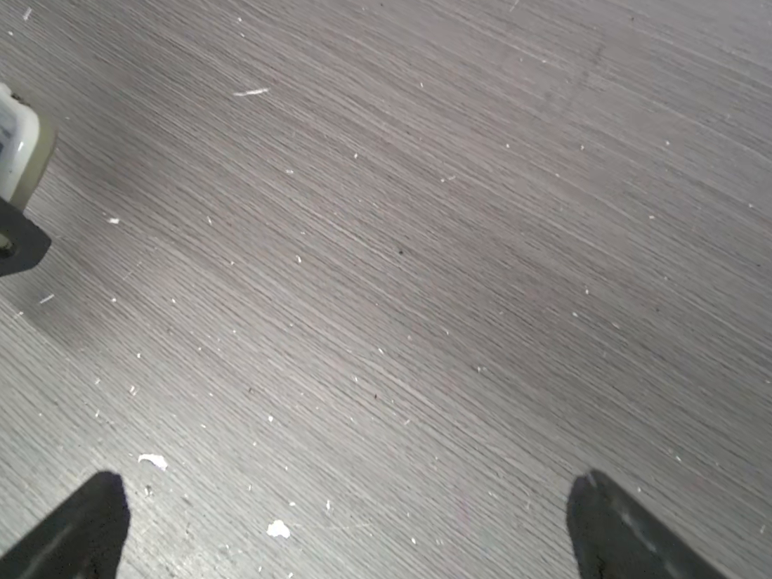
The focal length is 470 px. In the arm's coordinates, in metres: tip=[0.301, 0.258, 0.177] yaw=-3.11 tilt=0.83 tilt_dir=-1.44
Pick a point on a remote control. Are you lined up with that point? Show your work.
Remote control: pixel (3, 147)
Spot straight below the gripper: (380, 442)
Error right in the image ≈ -0.142 m
Error up in the image ≈ 0.109 m
Image right, in the arm's axes = (cos(yaw), sin(yaw)) = (cos(-3.11), sin(-3.11)) = (-1.000, -0.032)
Image up, in the arm's axes = (-sin(yaw), cos(yaw)) = (0.032, -1.000)
Move = error right * image right + error up * image up = -0.142 * (-1.000, -0.032) + 0.109 * (0.032, -1.000) = (0.145, -0.104) m
Target = tip + move = (0.301, 0.258) + (0.145, -0.104) = (0.446, 0.154) m
Distance to move = sqrt(0.145^2 + (-0.104)^2) = 0.178 m
Lined up (within 0.02 m)? 0.178 >= 0.02, so no
